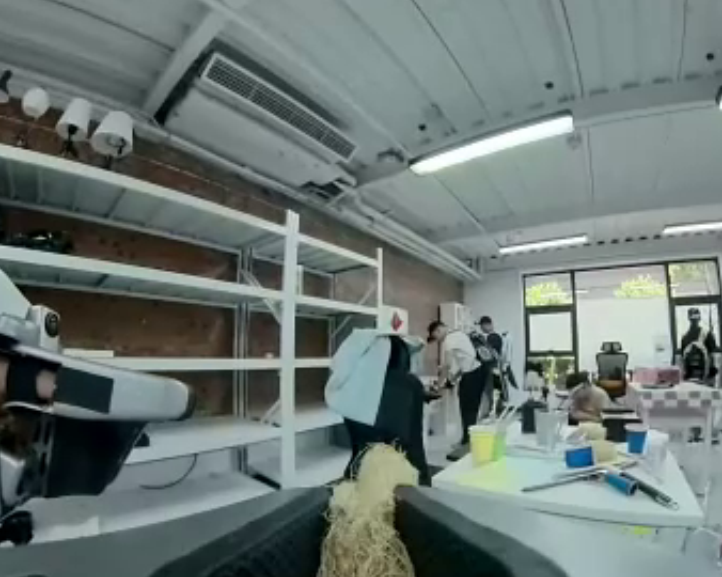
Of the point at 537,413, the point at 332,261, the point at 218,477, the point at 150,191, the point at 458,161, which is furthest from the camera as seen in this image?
the point at 332,261

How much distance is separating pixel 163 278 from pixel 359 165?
90.66 inches

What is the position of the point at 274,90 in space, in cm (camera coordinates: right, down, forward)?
(-54.9, -127.4, 190.0)

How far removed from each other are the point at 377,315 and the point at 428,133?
162.5 centimetres

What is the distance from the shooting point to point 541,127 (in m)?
1.86

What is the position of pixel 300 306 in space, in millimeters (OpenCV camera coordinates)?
(-452, 131, 2360)

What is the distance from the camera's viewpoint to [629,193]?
3107 mm

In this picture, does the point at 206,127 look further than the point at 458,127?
No

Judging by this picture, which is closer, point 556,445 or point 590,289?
point 556,445

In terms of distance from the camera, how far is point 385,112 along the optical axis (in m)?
2.40

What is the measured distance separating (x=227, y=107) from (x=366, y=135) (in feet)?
4.01

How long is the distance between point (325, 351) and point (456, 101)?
2.41 meters

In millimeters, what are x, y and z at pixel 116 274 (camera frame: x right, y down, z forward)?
(-1138, -89, 1306)

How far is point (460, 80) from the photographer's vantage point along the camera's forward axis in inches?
80.04

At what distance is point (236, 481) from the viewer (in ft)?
6.04

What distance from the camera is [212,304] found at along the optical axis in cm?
222.4

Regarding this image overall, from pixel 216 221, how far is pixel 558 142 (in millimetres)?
2836

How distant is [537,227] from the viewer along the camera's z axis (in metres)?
3.83

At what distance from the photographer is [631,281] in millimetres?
4026

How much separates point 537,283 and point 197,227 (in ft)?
16.04

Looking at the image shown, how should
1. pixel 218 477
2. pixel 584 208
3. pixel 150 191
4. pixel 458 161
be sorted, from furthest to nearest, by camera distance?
pixel 584 208
pixel 458 161
pixel 218 477
pixel 150 191

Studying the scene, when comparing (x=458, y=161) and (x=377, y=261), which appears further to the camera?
(x=377, y=261)

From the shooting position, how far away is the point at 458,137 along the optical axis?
8.538 ft
